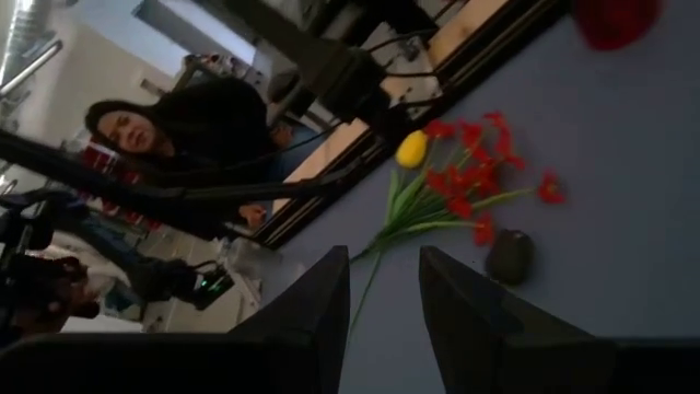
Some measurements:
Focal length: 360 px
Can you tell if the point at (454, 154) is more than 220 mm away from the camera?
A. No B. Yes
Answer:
B
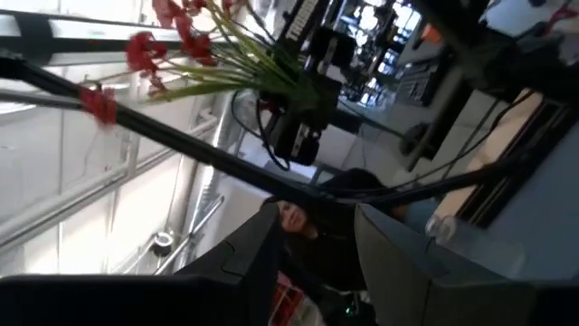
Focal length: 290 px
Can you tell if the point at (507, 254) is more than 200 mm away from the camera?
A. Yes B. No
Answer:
A
